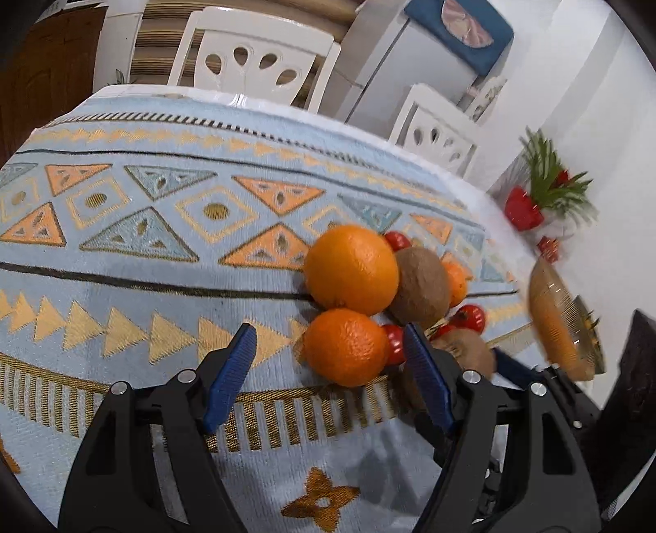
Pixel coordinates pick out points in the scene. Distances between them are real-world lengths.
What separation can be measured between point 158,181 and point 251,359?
0.504 feet

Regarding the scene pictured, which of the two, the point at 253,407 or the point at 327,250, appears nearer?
the point at 253,407

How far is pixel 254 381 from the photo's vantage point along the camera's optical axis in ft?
0.381

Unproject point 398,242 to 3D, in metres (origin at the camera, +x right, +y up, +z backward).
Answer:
(0.060, 0.017, -0.210)

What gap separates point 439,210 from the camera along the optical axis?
33.7 cm

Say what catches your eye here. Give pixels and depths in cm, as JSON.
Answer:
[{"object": "small orange", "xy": [344, 348], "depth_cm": 11.1}]

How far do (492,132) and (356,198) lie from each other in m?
0.825

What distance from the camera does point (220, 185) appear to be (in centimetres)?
18.4

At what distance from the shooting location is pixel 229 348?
9.3 cm

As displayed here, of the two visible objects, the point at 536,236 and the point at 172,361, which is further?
the point at 536,236

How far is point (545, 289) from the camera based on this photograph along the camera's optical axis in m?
0.280

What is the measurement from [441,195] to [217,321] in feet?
1.337

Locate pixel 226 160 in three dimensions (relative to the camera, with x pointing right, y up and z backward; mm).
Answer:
(-92, 93, -203)

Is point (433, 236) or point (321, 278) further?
point (433, 236)

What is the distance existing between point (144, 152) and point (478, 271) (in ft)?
1.318

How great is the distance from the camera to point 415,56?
76.3 cm

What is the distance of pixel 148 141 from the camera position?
17.5 centimetres

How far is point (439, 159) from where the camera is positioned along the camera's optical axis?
2.247 feet
